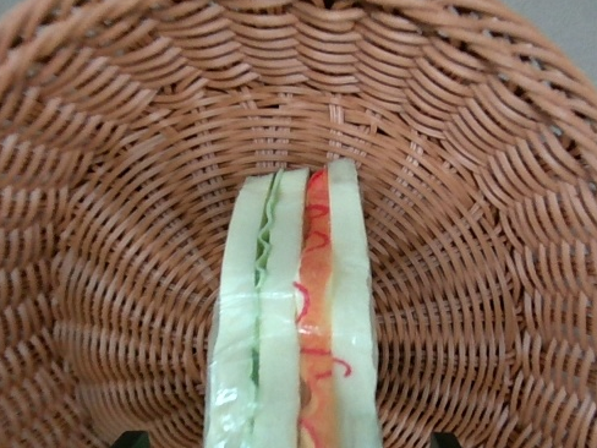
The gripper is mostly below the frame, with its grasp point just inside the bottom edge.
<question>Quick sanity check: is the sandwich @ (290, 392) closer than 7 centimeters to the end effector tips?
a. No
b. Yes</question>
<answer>b</answer>
